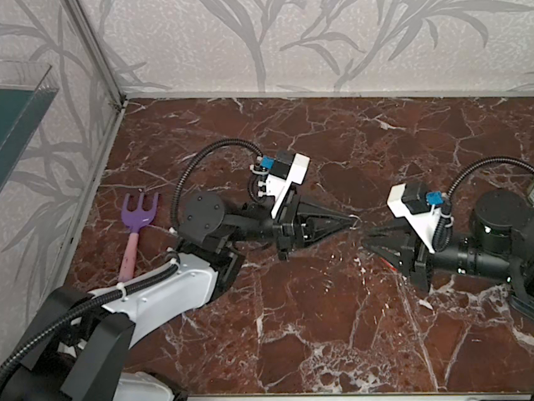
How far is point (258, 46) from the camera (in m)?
1.169
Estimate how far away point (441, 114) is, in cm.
120.3
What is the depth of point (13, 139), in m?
0.669
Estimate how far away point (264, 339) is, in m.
0.846
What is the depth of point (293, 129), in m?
1.168
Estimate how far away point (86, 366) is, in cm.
43.1
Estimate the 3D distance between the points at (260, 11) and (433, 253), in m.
0.719
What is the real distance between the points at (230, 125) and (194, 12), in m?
0.286
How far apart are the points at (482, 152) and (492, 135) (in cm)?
6.0
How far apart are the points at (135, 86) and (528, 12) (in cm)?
101.7
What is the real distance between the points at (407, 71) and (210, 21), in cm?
51.5
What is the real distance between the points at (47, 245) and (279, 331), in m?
0.524
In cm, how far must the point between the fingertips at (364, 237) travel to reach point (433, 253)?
11.0
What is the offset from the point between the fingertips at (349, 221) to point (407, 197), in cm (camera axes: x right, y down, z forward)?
6.4, -4.6, -9.6
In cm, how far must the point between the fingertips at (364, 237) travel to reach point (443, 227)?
13.4
